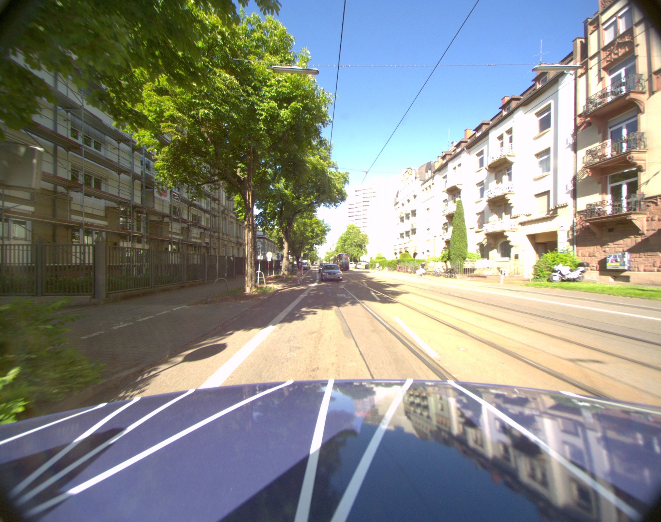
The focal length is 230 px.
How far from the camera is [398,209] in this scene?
5391 centimetres

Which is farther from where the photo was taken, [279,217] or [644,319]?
[279,217]

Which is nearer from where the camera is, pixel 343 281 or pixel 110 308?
pixel 110 308

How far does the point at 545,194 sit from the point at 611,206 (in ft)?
18.1

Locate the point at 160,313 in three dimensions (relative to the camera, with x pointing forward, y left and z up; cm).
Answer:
(745, 550, -160)

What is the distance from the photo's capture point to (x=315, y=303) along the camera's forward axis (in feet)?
31.3

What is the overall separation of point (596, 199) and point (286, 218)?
2236 centimetres

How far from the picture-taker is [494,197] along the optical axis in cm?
2289

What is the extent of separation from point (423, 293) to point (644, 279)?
1302 centimetres

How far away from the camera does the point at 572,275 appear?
1561 cm

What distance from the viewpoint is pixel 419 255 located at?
137 ft

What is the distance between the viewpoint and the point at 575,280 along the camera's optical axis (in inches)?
620

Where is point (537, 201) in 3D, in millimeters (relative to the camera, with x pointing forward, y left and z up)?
(20069, -17765, 5380)

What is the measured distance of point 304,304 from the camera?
9277 mm

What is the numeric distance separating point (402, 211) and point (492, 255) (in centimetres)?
2627

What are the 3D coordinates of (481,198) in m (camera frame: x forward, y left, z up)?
(27.41, -17.65, 7.70)

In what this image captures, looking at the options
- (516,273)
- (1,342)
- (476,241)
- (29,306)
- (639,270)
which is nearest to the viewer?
(1,342)

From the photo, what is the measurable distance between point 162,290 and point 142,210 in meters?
8.81

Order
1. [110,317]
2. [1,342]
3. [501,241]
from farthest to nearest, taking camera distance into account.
[501,241] > [110,317] > [1,342]

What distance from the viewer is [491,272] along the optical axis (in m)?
24.3

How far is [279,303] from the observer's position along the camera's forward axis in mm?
9878

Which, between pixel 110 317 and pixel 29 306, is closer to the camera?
pixel 110 317

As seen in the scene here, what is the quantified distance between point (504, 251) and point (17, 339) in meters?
30.0
